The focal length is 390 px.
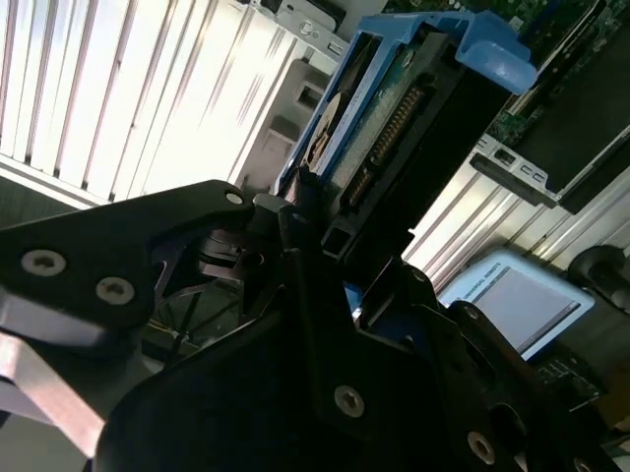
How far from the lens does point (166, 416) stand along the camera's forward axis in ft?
0.18

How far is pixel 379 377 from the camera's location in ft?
0.26

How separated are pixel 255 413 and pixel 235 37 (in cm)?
47.9

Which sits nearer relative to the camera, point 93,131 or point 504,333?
point 93,131

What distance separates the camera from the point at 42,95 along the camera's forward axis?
49.8 cm

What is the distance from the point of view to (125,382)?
6.4 centimetres

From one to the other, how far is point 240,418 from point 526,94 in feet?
1.65

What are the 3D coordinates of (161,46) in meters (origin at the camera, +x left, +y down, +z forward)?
(0.181, -0.225, 0.463)

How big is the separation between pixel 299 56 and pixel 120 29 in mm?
213

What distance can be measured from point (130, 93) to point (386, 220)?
0.49 metres

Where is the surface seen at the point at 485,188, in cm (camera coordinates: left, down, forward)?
(-24.5, -6.5, 55.2)

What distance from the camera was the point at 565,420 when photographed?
0.09 metres

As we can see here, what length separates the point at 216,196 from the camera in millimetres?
106

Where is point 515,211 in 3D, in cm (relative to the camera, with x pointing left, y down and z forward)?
(-29.8, -3.3, 57.2)

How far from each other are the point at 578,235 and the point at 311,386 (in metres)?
0.67

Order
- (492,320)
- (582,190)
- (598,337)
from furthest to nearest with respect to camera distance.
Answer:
1. (598,337)
2. (492,320)
3. (582,190)

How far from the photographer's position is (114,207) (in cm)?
8.5

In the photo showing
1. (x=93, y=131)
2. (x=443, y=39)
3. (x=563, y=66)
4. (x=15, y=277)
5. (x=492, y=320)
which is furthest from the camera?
(x=492, y=320)

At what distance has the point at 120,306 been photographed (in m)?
0.07

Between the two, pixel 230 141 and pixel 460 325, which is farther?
pixel 230 141

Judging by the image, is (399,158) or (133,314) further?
(399,158)

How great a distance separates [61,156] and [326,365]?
60.9 centimetres

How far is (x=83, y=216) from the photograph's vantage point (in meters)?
0.08
